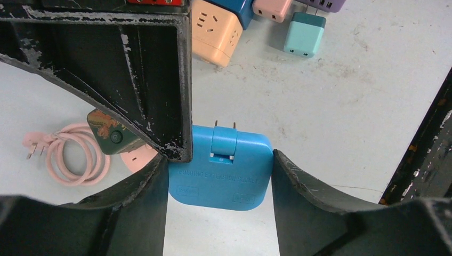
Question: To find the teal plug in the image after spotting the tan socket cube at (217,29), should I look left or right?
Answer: Right.

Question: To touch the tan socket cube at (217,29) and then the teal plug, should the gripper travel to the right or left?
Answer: Right.

